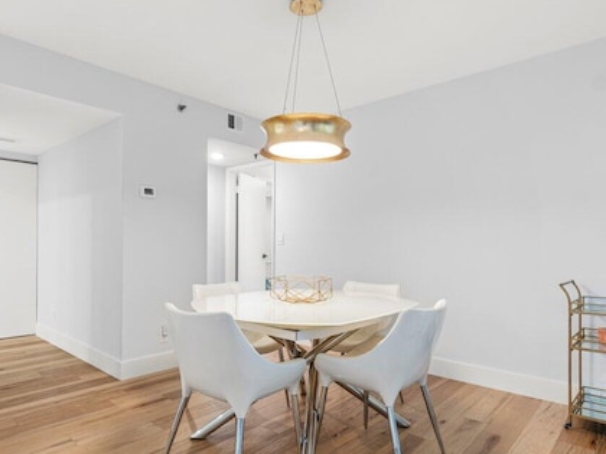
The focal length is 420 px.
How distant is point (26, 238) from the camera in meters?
4.49

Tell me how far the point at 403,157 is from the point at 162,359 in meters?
2.71

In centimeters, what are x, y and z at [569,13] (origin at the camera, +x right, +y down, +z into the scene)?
(152, -122, 263)

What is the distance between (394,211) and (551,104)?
134 cm

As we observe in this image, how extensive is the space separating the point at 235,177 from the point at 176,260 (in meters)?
2.47

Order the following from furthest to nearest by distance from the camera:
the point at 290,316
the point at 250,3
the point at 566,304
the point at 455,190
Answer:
the point at 455,190 > the point at 566,304 > the point at 250,3 > the point at 290,316

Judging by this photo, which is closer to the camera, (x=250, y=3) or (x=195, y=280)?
(x=250, y=3)

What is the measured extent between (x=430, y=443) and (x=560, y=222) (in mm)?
1754

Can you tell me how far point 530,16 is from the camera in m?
2.65

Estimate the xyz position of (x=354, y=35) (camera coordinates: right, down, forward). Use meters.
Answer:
(0.31, -1.21, 2.80)

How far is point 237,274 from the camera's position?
5737 mm

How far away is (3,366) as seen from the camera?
3382 mm

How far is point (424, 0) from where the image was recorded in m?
2.45

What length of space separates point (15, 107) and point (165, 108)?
111 centimetres

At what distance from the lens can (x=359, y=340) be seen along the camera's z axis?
2.60 metres

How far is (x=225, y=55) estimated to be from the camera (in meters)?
3.02

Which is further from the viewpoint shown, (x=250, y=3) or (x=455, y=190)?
(x=455, y=190)

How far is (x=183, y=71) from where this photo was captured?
325cm

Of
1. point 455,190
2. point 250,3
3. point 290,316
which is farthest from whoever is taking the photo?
point 455,190

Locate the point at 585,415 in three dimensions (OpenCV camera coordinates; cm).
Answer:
(160, 108, 245)

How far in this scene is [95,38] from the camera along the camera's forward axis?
2.73m

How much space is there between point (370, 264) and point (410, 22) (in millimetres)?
2008
